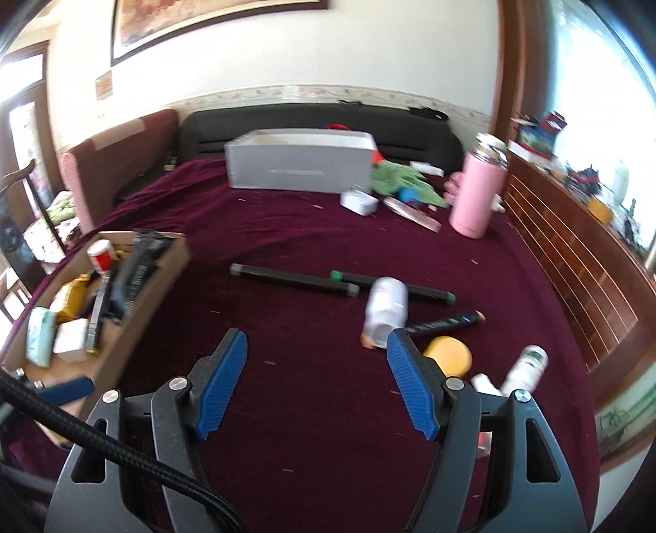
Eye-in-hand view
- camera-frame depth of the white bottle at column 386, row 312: 0.210 metres
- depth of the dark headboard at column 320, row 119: 1.259 metres
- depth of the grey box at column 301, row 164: 0.433 metres
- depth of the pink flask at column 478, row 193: 0.332 metres
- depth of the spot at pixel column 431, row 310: 0.262 metres
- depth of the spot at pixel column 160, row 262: 0.254 metres
